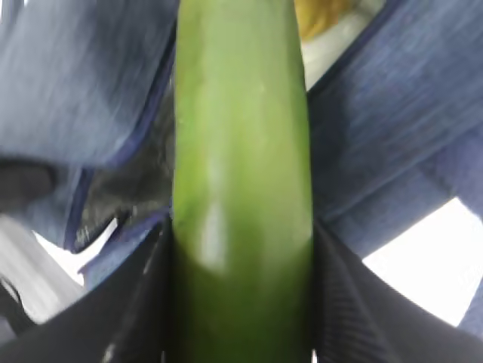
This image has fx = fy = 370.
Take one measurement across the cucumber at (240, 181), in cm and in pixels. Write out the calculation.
Actual span ~ 3.8 cm
Endpoints: (173, 181), (311, 181)
Apparent span = 311 - 173 = 138 px
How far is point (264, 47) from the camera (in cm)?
9.5
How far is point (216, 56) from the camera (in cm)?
9.4
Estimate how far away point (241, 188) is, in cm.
9.0
